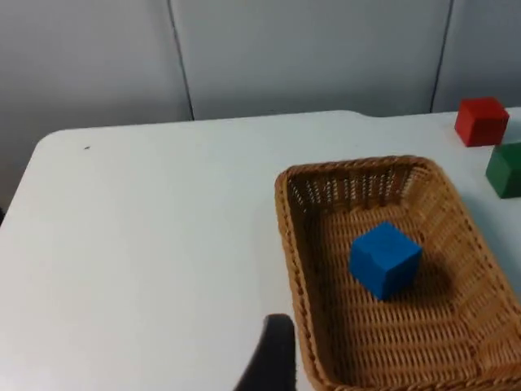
The blue cube at [384, 262], compared to the green cube at [503, 170], appears on the left side in the image.
In this shot, the vertical image direction of the blue cube at [384, 262] with respect to the basket at [448, 333] is up.
The blue cube at [384, 262] is the target; the vertical direction the green cube at [503, 170] needs to travel in the image is down.
